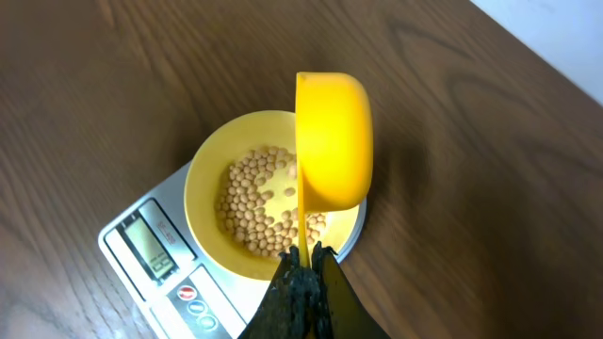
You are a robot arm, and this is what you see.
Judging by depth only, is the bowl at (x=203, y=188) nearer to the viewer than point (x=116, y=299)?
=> yes
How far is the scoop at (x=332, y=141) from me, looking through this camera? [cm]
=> Looks like 10.3 centimeters.
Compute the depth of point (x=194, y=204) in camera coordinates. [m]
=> I'd say 0.209 meters.
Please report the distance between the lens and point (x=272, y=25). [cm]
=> Depth: 34.8 centimeters.
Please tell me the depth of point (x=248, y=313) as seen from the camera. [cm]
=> About 24.0 centimeters from the camera.
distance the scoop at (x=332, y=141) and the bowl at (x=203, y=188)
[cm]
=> Estimated: 14.6 centimeters.
